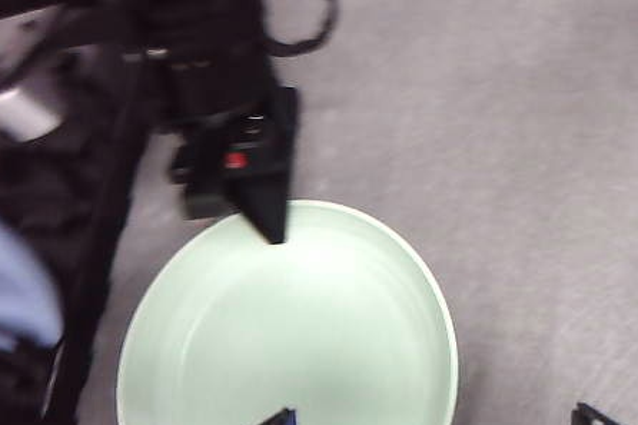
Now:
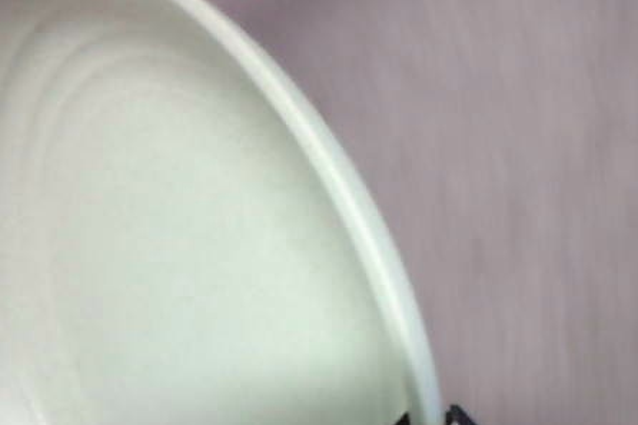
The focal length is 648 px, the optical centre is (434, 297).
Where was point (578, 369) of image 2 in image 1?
[571, 64]
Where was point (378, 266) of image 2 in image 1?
moved
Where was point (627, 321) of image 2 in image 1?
[624, 26]
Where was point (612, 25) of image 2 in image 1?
out of view
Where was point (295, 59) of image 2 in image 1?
out of view
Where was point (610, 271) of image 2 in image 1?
out of view
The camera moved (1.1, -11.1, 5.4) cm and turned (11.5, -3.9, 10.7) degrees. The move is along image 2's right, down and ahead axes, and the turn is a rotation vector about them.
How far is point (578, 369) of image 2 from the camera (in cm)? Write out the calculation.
Same point in image 1: (571, 64)
Lens distortion: small
Corrected for the turn = (571, 64) rotated by (-11.5, 3.9, -10.7) degrees = (577, 176)
Disparity in y = 176 - 369 = -193 px
Pixels from centre = 176 - 297 = -121 px
Depth = (focal length · move down - pixels from centre · move ahead) / disparity = (648 · (-11.1) - (-121) · 5.4) / (-193) = (-7192.8 - (-653.4)) / (-193) = -6539.4 / (-193) = 33.9 cm
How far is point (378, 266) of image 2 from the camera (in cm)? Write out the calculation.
Same point in image 1: it moved, so can't triangulate
Estimated depth ≈ 10.2 cm
